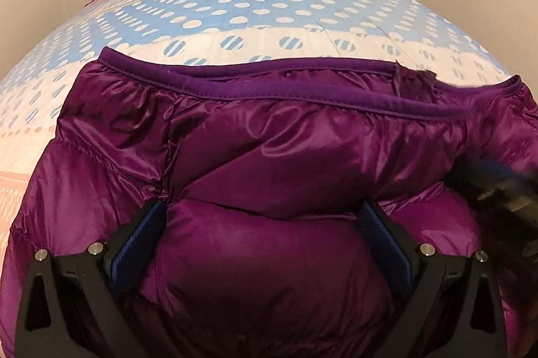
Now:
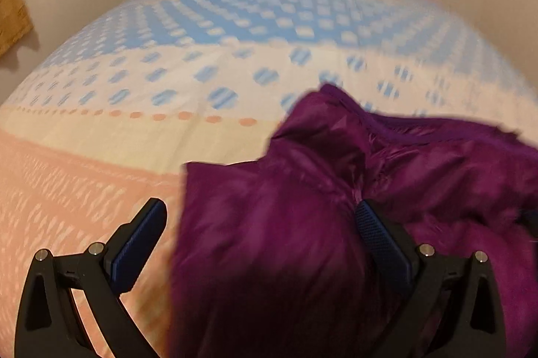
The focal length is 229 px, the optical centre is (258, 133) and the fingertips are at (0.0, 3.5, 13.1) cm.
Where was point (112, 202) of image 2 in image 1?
[15, 204]
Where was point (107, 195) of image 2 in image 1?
[14, 198]
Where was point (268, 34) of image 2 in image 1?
[156, 34]
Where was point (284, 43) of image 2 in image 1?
[166, 38]
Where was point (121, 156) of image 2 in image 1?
[25, 166]
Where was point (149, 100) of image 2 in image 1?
[50, 113]
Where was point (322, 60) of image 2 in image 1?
[194, 47]
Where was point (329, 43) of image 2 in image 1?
[211, 30]
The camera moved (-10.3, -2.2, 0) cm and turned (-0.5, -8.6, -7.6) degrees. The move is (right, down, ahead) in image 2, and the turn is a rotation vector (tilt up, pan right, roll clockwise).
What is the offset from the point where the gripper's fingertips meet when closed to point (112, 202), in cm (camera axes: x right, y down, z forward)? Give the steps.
In image 1: (15, 204)
Lens distortion: too large to triangulate
Depth by eye ≈ 14.6 cm
Right of the camera ≈ -11.4 cm
Down from the camera ≈ 5.4 cm
Offset = (right, down, depth) - fingertips = (-11.4, 5.4, 14.6) - (0.0, 3.5, 13.1) = (-11.4, 1.9, 1.5) cm
Would closing now pinch that exact spot? no
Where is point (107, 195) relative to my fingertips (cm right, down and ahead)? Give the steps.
In image 1: (14, 198)
Lens distortion: too large to triangulate
Depth by eye ≈ 15.0 cm
Right of the camera ≈ -12.1 cm
Down from the camera ≈ 5.0 cm
Offset = (right, down, depth) - fingertips = (-12.1, 5.0, 15.0) - (0.0, 3.5, 13.1) = (-12.1, 1.5, 1.9) cm
Would closing now pinch that exact spot? no
